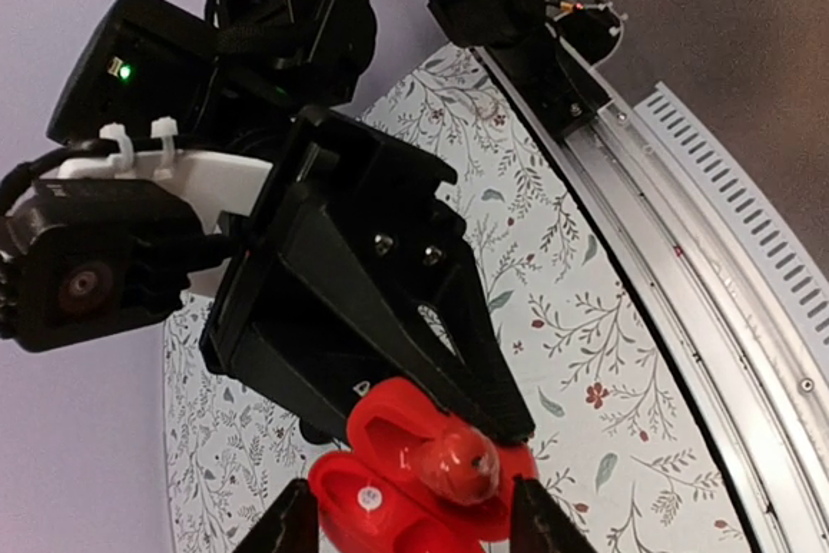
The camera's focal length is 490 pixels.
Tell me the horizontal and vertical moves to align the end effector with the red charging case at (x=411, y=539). left: 0.1 cm / down: 1.4 cm
